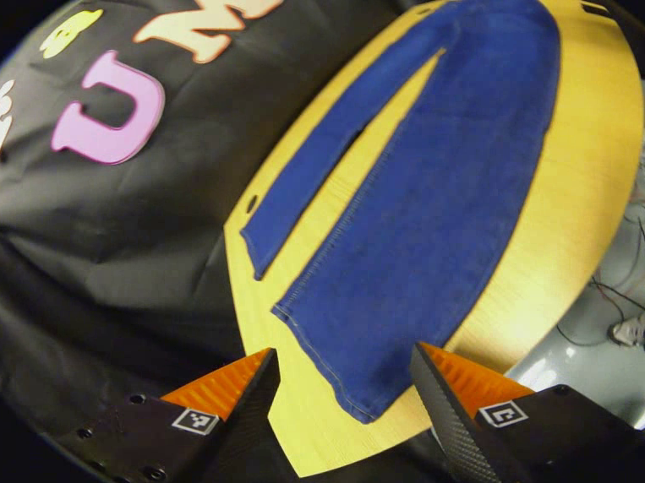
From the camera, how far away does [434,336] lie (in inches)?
6.82

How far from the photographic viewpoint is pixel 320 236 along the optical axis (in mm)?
347

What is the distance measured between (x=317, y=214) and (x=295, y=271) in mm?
96

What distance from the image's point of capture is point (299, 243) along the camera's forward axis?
0.38 meters

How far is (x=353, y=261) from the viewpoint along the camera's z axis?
0.28 m

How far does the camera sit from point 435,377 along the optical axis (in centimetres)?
9.8

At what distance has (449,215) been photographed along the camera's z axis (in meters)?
0.21

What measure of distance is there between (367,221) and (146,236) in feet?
2.30

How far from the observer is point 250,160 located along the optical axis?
74.0cm

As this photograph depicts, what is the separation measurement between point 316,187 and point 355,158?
82mm

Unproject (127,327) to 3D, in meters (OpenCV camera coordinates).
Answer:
(-0.598, 0.292, 0.624)

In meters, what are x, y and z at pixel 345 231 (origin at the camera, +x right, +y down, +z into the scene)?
(0.026, -0.013, 0.309)

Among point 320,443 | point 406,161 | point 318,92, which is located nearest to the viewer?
point 320,443

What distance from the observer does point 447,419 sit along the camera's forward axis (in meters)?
0.07

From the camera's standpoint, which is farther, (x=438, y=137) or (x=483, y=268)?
(x=438, y=137)

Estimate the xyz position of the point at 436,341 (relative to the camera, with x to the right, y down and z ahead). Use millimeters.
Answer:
(81, 83, 170)

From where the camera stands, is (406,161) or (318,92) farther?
(318,92)

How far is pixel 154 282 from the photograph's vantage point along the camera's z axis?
733 millimetres

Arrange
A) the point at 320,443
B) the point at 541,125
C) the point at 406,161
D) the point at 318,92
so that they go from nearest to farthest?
the point at 541,125 < the point at 320,443 < the point at 406,161 < the point at 318,92

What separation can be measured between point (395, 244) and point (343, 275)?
6.9cm

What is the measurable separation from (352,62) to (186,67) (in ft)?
1.50

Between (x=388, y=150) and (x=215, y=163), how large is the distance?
0.57 meters

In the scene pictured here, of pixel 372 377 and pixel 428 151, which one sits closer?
pixel 372 377
